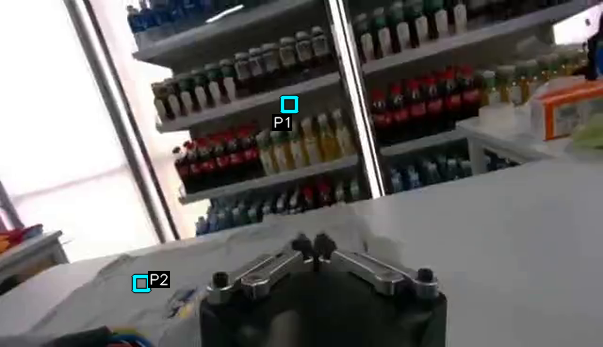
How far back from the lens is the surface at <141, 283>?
0.54 m
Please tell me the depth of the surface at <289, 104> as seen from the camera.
1.68 m
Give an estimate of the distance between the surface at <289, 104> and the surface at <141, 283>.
1.30 m
